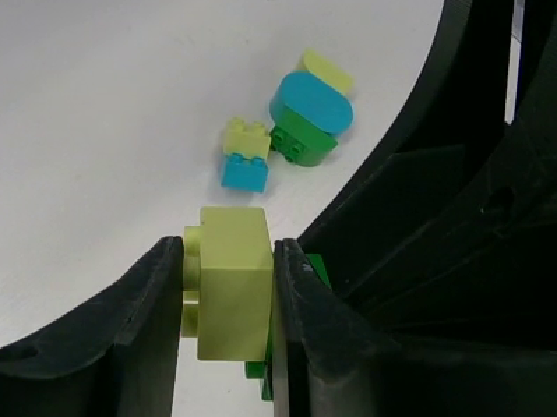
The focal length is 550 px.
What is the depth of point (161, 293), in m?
0.108
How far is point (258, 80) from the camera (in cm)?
45.2
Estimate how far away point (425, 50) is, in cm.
50.4
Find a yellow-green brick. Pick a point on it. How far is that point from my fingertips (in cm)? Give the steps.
Where the fingertips would meet: at (222, 252), depth ≈ 14.9 cm
Yellow-green brick: at (235, 278), depth ≈ 13.5 cm
Ahead = object depth − fingertip depth = 13.5 − 14.9 = -1.4 cm
Right of the fingertips ≈ 0.4 cm
Down from the fingertips ≈ 0.5 cm
Straight-line distance = √(ahead² + right² + down²) = √((-1.4)² + 0.4² + 0.5²) = 1.5 cm
